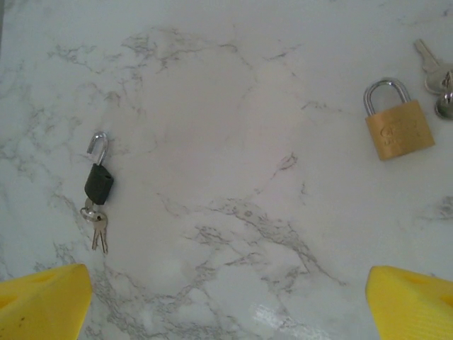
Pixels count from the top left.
Towing the brass padlock at 399,128 and the small black padlock at 99,183 away from the lens together, is the brass padlock at 399,128 the trailing one?
Yes
For a time-of-flight sensor at the lens, would the small black padlock at 99,183 or the brass padlock at 399,128 return its echo later? Answer the small black padlock at 99,183 or the brass padlock at 399,128.
The small black padlock
If this image were shown on a transparent display and viewed from its back, is the brass padlock at 399,128 to the left or right of the small black padlock at 99,183?
Left
If you stuck a marker halfway between the small black padlock at 99,183 and the brass padlock at 399,128, which side of the marker would the small black padlock at 99,183 be on, right or left?
Left
